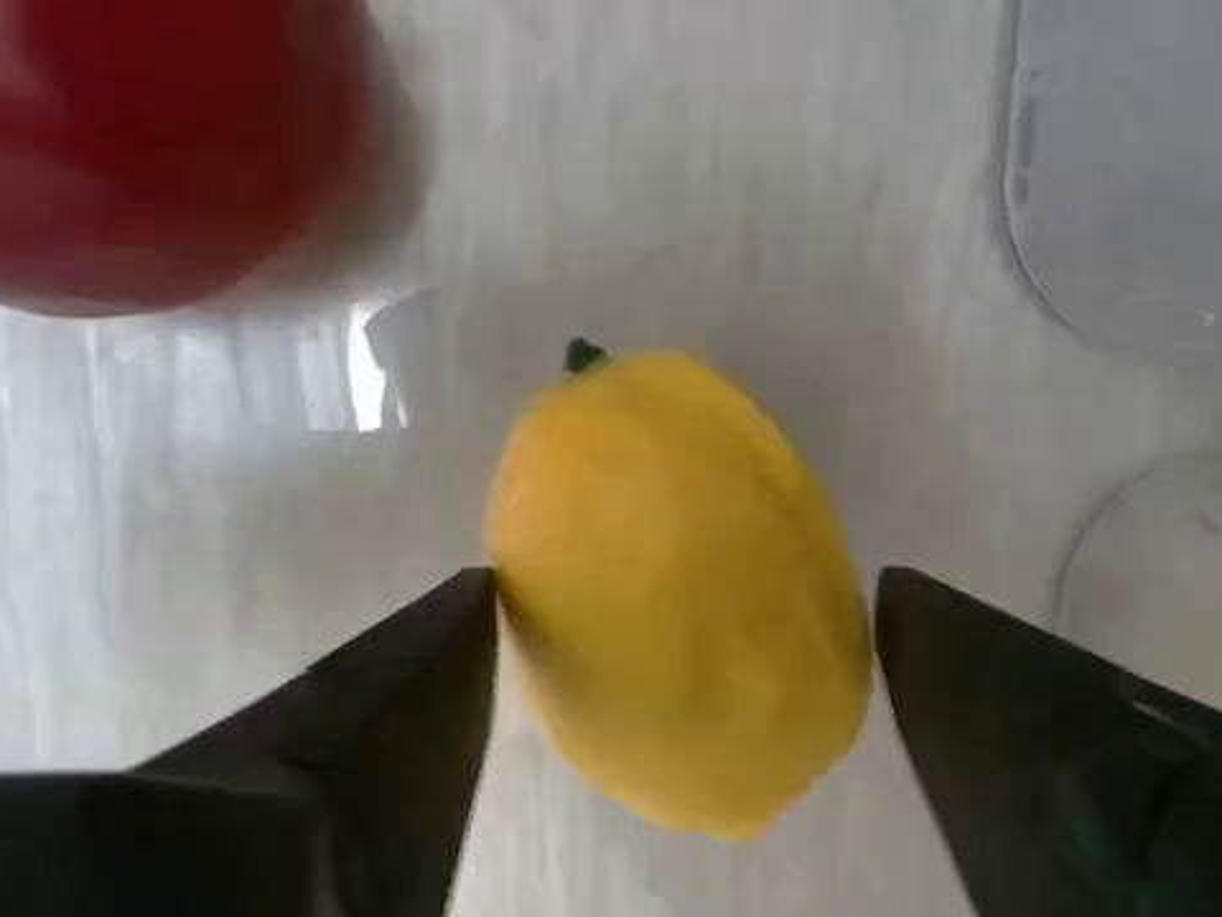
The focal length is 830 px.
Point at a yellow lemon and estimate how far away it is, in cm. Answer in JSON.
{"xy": [668, 546], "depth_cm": 9.8}
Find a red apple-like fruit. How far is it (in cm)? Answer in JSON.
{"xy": [70, 154], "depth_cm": 7.5}
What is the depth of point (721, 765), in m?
0.102
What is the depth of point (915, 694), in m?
0.094
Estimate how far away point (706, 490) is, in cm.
9.9
